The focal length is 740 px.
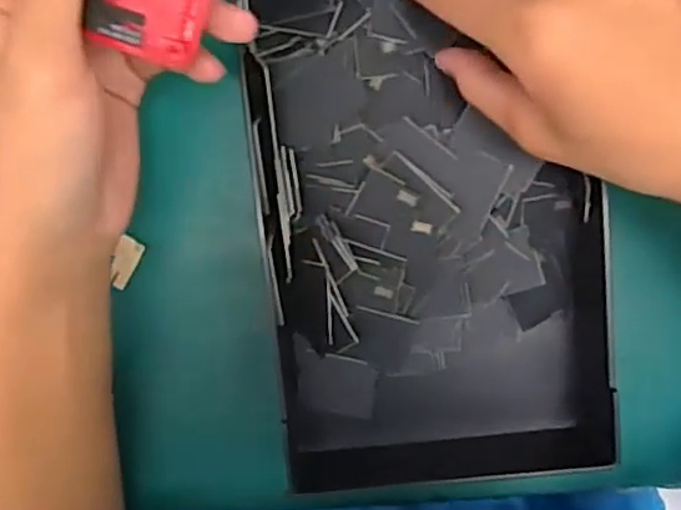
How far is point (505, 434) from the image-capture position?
1.338 ft

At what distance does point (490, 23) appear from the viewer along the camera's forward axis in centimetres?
27.7

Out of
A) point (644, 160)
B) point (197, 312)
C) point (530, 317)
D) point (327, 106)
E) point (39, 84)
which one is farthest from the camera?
point (197, 312)

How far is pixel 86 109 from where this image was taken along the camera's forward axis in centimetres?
25.7

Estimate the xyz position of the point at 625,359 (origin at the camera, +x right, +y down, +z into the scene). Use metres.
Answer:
(0.159, 0.059, 0.415)

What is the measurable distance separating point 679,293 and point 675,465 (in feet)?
0.324

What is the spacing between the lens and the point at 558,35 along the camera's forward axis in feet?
0.843

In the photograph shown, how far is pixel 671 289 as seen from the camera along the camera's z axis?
40.4cm

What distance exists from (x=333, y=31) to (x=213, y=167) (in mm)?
120

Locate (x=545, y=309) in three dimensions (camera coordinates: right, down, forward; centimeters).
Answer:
(10.7, 3.0, 38.9)

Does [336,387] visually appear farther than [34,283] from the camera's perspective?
Yes

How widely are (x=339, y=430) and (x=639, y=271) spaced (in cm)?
18.3

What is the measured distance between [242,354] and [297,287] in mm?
90

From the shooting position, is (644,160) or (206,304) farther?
(206,304)

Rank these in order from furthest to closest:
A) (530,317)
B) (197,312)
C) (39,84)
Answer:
(197,312) > (530,317) > (39,84)

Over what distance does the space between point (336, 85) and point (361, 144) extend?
0.030 metres

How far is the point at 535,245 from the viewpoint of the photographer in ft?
1.230

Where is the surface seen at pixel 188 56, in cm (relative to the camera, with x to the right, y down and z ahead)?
(-5.5, -7.1, 27.5)

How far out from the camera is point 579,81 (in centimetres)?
26.2

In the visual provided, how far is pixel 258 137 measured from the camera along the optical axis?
1.116 feet

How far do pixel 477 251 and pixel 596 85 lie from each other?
0.395 ft

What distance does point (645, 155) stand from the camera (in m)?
0.271

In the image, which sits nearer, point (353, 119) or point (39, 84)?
point (39, 84)
